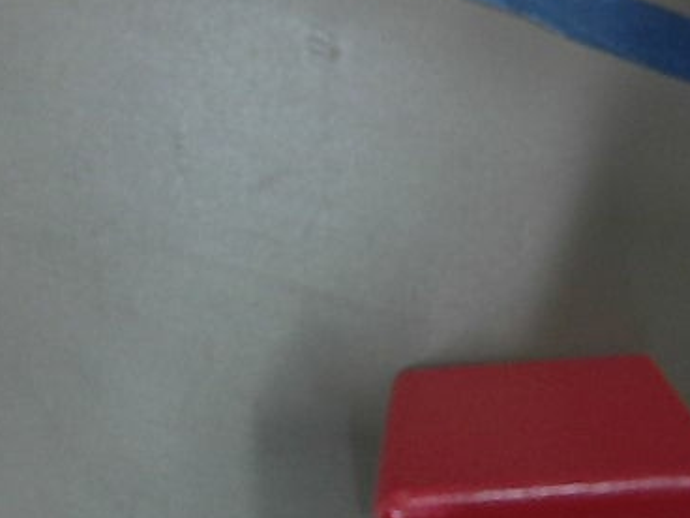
### please estimate depth for the spot at x=548, y=51
(Unit: cm) Answer in JSON.
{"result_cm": 14.8}

### How far from the spot at x=464, y=182 is the spot at x=355, y=149 (cm)? Answer in JSON.
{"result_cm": 2.0}

### Between the spot at x=259, y=34 and the spot at x=109, y=387, how far is it (cm)? Answer in JSON.
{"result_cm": 7.2}

